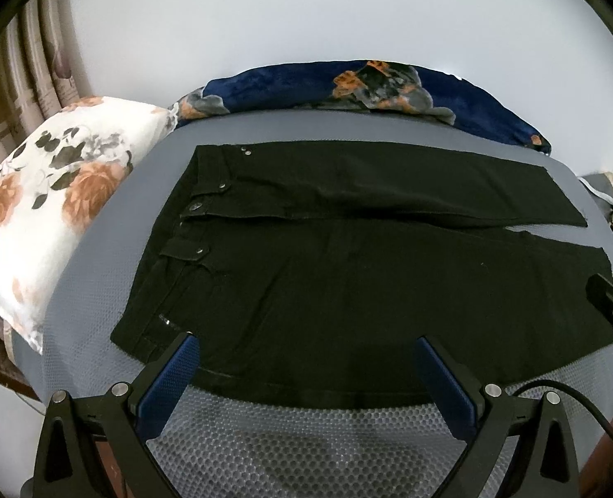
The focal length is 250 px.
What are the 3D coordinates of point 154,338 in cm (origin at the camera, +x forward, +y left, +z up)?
(21.1, 15.4, -8.9)

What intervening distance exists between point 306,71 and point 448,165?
0.375 metres

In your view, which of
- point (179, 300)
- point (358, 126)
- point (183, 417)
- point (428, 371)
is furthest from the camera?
point (358, 126)

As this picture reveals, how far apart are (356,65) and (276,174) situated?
1.205 feet

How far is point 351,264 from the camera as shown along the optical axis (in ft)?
0.839

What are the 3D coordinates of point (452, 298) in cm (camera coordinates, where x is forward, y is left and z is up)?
(21.9, -14.5, -4.8)

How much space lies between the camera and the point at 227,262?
0.864ft

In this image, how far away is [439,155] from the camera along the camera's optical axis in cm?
39.4

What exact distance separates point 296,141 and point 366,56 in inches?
13.13

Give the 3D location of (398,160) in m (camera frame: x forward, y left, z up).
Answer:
(0.379, -0.151, 0.147)

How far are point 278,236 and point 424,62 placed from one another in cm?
57.9

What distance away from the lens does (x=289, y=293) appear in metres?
0.239

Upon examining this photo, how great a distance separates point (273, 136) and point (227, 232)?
10.21 inches

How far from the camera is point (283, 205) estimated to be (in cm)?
31.0

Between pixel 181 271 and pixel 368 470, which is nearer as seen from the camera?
pixel 368 470

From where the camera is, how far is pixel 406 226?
28.3 centimetres

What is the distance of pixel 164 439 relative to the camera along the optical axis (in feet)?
0.489

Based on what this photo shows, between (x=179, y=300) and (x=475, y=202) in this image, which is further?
(x=475, y=202)

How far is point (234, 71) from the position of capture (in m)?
0.565

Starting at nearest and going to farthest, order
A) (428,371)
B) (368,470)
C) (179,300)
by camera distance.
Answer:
(428,371) < (368,470) < (179,300)

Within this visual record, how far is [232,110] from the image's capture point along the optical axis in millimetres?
547

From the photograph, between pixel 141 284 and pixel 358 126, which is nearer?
pixel 141 284

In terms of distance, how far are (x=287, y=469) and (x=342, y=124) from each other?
55.4 centimetres
